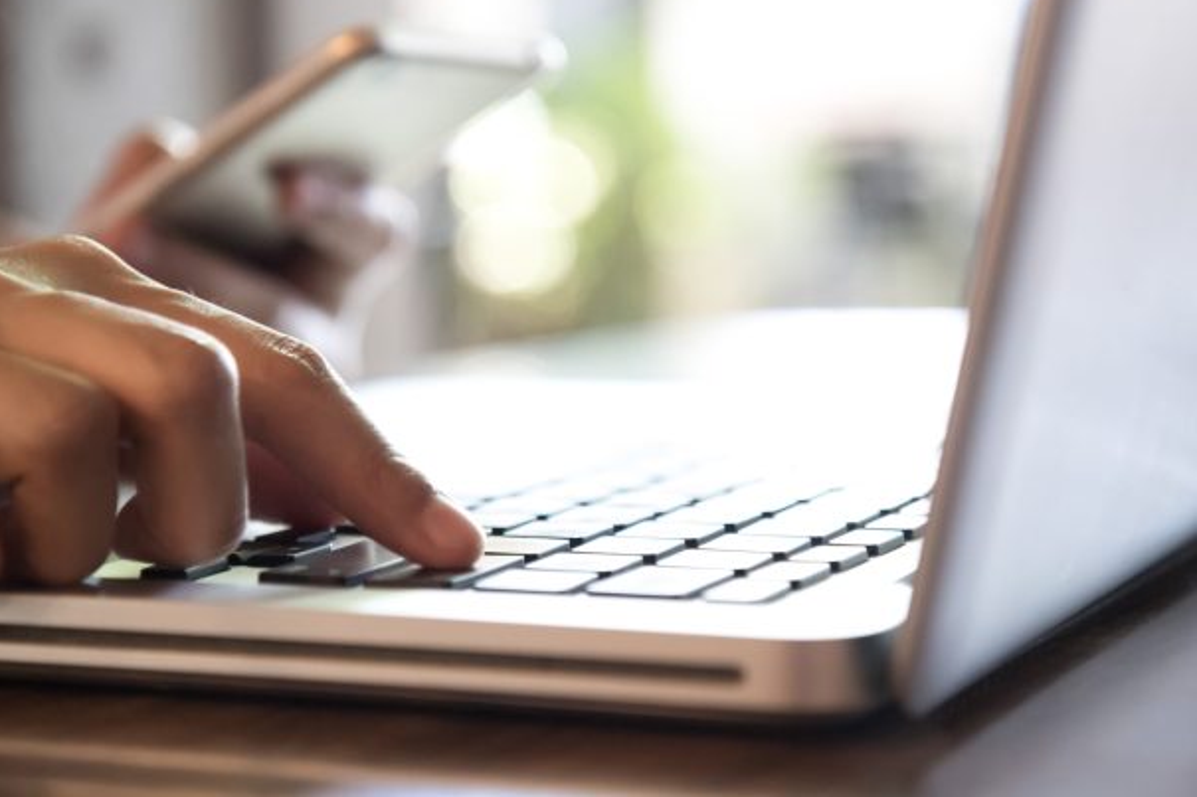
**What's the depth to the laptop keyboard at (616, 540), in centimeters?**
54 centimeters.

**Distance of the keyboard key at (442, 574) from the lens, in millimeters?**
519 millimeters.

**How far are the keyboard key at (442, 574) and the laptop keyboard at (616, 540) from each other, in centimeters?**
4 centimeters.

